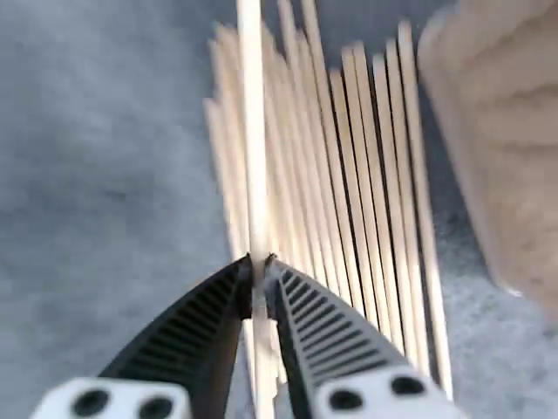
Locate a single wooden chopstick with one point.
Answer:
(251, 131)

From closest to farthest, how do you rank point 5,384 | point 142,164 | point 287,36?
1. point 287,36
2. point 142,164
3. point 5,384

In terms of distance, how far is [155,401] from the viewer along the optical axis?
0.238 feet

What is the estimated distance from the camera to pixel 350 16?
0.194m

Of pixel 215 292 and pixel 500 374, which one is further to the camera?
pixel 500 374

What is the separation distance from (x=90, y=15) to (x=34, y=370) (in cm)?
23.2

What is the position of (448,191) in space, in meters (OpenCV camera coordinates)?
(0.088, -0.010, 0.204)

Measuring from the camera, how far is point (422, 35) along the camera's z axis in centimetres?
19.1

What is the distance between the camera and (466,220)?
0.205 meters

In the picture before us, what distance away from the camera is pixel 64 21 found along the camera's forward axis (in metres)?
0.220

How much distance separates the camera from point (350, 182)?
0.211 meters

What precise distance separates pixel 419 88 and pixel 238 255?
132mm

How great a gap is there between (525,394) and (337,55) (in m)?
0.208

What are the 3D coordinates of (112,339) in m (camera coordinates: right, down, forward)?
(-0.107, 0.083, 0.255)

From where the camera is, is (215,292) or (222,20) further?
(222,20)

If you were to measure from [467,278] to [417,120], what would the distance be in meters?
0.088

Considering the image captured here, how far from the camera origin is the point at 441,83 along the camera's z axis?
18.7cm

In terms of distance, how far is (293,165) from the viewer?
215 mm
